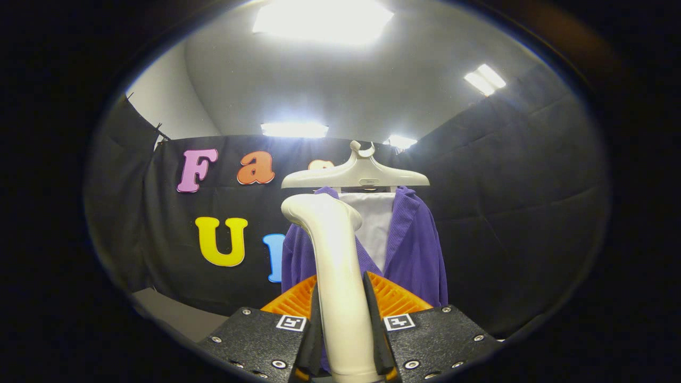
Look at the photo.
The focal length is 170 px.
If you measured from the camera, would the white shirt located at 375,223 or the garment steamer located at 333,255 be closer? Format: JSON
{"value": "garment steamer"}

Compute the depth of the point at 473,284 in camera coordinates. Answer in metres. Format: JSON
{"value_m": 0.53}

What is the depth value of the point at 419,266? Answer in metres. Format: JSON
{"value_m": 0.33}

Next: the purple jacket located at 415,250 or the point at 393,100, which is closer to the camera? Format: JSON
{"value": "purple jacket located at 415,250"}

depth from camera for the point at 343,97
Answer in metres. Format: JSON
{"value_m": 2.08}

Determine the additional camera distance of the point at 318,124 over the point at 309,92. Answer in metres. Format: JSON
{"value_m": 0.77}

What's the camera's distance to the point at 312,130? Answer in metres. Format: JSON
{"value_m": 2.74}

